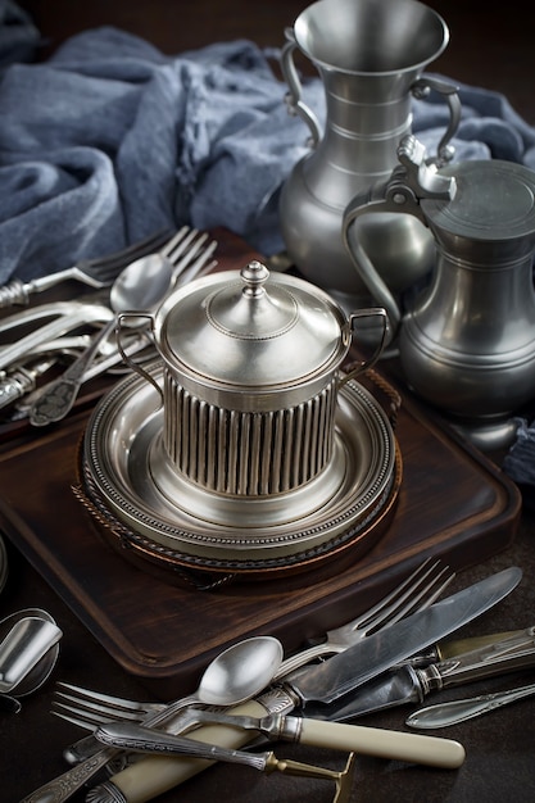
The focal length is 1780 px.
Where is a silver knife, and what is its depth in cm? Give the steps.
Pixel: (397, 640)
Opposite edges: (297, 697), (520, 576)
Span in pixels = sqrt((520 - 297)**2 + (697 - 576)**2) = 254 px
True span ~ 13.4 cm
Distance = focal length * true span / span in pixels = 1780 * 13.4 / 254 = 93.9 cm
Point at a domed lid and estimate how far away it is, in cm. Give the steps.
Pixel: (250, 330)
Opposite edges: (155, 327), (348, 332)
Span in pixels = sqrt((348 - 155)**2 + (332 - 327)**2) = 193 px
True span ~ 10.3 cm
Distance = focal length * true span / span in pixels = 1780 * 10.3 / 193 = 95.0 cm
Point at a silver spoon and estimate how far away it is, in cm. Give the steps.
Pixel: (122, 299)
Opposite edges: (35, 426), (164, 255)
Span in pixels = sqrt((164 - 35)**2 + (426 - 255)**2) = 214 px
True span ~ 13.9 cm
Distance = focal length * true span / span in pixels = 1780 * 13.9 / 214 = 115.6 cm
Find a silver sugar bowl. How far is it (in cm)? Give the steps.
Pixel: (250, 381)
Opposite edges: (225, 494), (279, 276)
Span in pixels = sqrt((279 - 225)**2 + (494 - 276)**2) = 225 px
True span ~ 12.1 cm
Distance = focal length * true span / span in pixels = 1780 * 12.1 / 225 = 95.7 cm
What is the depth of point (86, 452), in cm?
99.9
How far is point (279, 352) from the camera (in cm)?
94.2
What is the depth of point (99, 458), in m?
0.995
